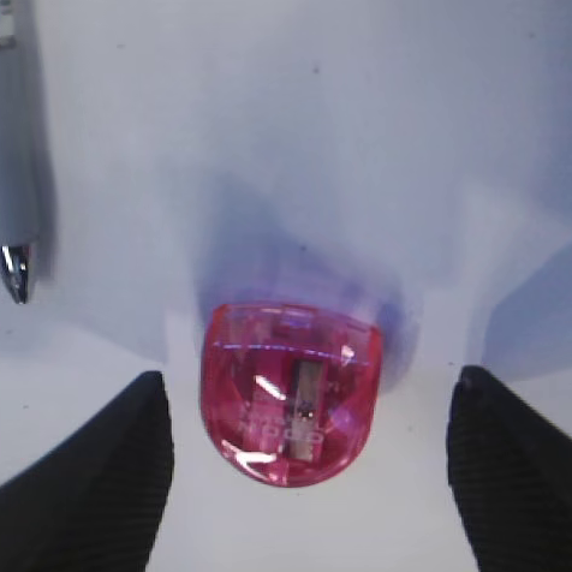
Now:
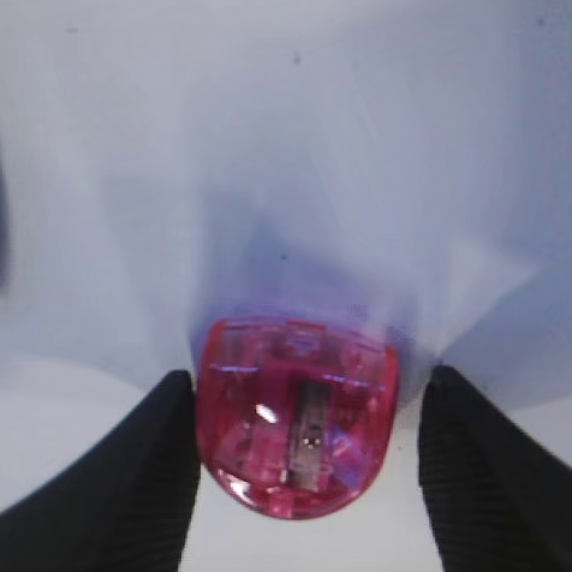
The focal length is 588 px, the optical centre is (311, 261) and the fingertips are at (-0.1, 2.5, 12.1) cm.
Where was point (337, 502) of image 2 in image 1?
[328, 471]
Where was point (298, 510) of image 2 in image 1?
[293, 478]
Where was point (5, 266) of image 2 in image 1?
[53, 254]
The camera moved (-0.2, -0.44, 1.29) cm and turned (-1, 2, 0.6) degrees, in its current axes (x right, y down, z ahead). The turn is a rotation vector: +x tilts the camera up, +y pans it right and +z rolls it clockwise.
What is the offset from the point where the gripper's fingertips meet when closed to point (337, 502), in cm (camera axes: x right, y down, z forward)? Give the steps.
In image 1: (328, 471)
Lens distortion: small
Without the rotation = (328, 471) rotated by (1, -2, -0.6) degrees = (310, 459)
Shift in y = 459 - 502 = -43 px
Pixels from centre = 459 - 261 = 198 px
Depth = (focal length * move down - pixels from centre * move ahead) / shift = (588 * (-0.44) - 198 * 1.29) / (-43) = (-258.72 - 255.42) / (-43) = -514.14 / (-43) = 12.0 cm
Right of the camera = (x - centre x) * depth / focal length = (337 - 311) * 12.0 / 588 = 0.5 cm
Down from the camera = (y - centre y) * depth / focal length = (502 - 261) * 12.0 / 588 = 4.9 cm
Offset = (right, down, depth) - fingertips = (0.5, 4.9, 12.0) - (-0.1, 2.5, 12.1) = (0.6, 2.4, -0.1) cm
Between the fingers? no
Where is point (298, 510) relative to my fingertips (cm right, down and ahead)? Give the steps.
In image 1: (293, 478)
Lens distortion: small
Without the rotation = (293, 478) rotated by (1, -2, -0.6) degrees = (275, 467)
Shift in y = 467 - 510 = -43 px
Pixels from centre = 467 - 261 = 206 px
Depth = (focal length * move down - pixels from centre * move ahead) / shift = (588 * (-0.44) - 206 * 1.29) / (-43) = (-258.72 - 265.74) / (-43) = -524.46 / (-43) = 12.2 cm
Right of the camera = (x - centre x) * depth / focal length = (298 - 311) * 12.2 / 588 = -0.3 cm
Down from the camera = (y - centre y) * depth / focal length = (510 - 261) * 12.2 / 588 = 5.2 cm
Offset = (right, down, depth) - fingertips = (-0.3, 5.2, 12.2) - (-0.1, 2.5, 12.1) = (-0.2, 2.7, 0.1) cm
Between the fingers? no
